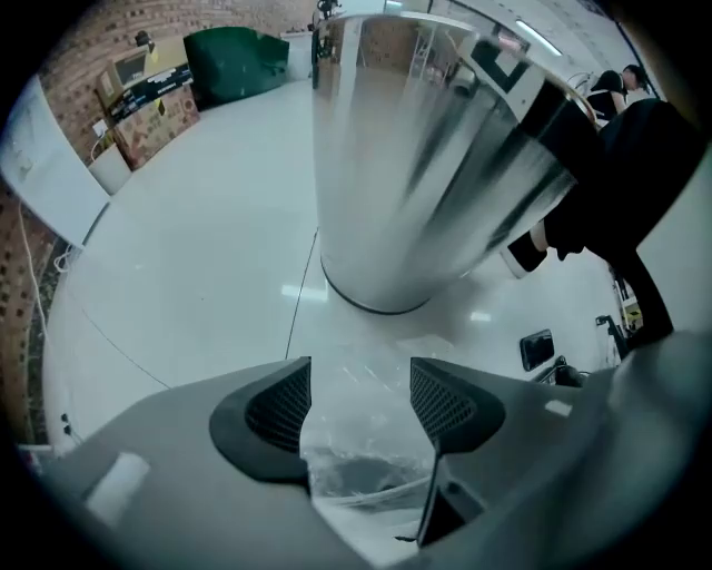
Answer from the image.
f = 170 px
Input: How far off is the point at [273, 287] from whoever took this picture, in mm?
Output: 277 mm
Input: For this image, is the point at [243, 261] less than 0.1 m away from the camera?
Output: Nope
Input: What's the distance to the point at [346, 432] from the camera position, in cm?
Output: 21.0 cm
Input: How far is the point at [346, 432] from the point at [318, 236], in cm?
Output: 35.6 cm
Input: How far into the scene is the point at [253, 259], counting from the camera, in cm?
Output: 29.3 cm
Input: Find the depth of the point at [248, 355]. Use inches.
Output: 8.9 in
